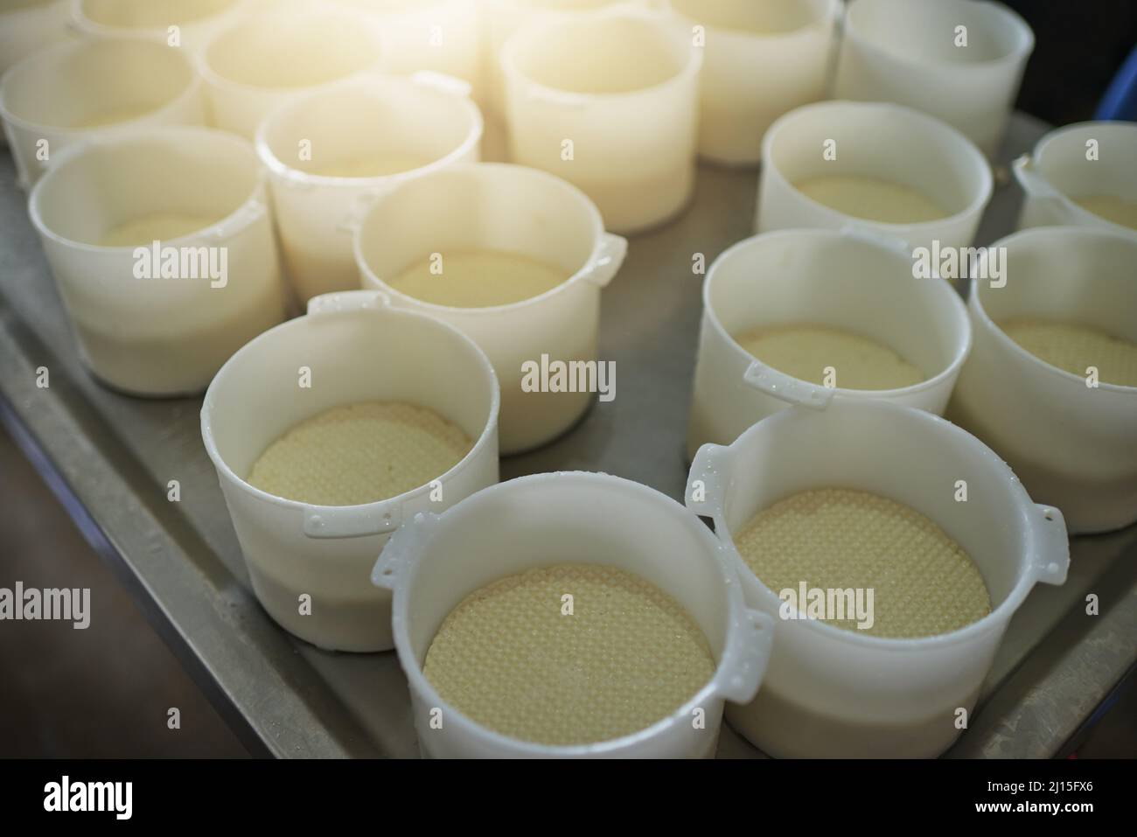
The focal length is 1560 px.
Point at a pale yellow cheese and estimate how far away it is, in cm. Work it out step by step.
Location: (568, 655)
Edges: (425, 659), (709, 653)
Apparent span = √((709 - 425)² + (659 - 653)²) = 284 px
True span ≈ 13.8 cm
Distance from the camera = focal length × true span / apparent span = 1560 × 13.8 / 284 = 75.8 cm
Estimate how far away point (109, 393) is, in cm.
94.7
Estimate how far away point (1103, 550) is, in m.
0.863
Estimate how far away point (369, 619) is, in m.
0.783
